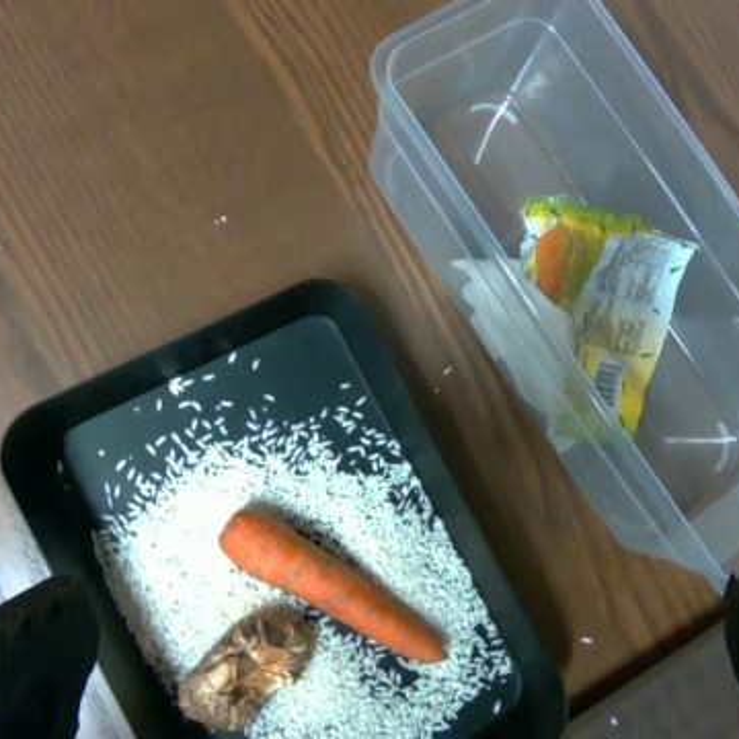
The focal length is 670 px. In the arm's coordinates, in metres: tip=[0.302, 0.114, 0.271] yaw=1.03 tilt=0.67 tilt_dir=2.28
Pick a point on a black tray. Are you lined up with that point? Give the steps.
Black tray: pixel (60, 499)
Spot straight below the gripper: (284, 516)
Error right in the picture ≈ -0.112 m
Error up in the picture ≈ 0.008 m
Picture right, in the arm's axes = (cos(yaw), sin(yaw)) = (cos(1.03), sin(1.03)) = (0.515, 0.857)
Picture up, in the arm's axes = (-sin(yaw), cos(yaw)) = (-0.857, 0.515)
Move = error right · picture right + error up · picture up = -0.112 · (0.515, 0.857) + 0.008 · (-0.857, 0.515) = (-0.065, -0.092) m
Goal = tip + move = (0.302, 0.114) + (-0.065, -0.092) = (0.237, 0.022) m
Distance to move = √((-0.065)² + (-0.092)²) = 0.113 m
Lined up (within 0.02 m)? 0.113 ≥ 0.02, so no
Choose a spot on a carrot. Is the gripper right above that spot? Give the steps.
Carrot: pixel (265, 545)
Spot straight below the gripper: (284, 516)
Error right in the picture ≈ -0.010 m
Error up in the picture ≈ -0.013 m
Picture right, in the arm's axes = (cos(yaw), sin(yaw)) = (cos(1.03), sin(1.03)) = (0.515, 0.857)
Picture up, in the arm's axes = (-sin(yaw), cos(yaw)) = (-0.857, 0.515)
Move = error right · picture right + error up · picture up = -0.010 · (0.515, 0.857) + (-0.013) · (-0.857, 0.515) = (0.006, -0.015) m
Goal = tip + move = (0.302, 0.114) + (0.006, -0.015) = (0.308, 0.099) m
Distance to move = √(0.006² + (-0.015)²) = 0.016 m
Lined up (within 0.02 m)? 0.016 < 0.02, so yes
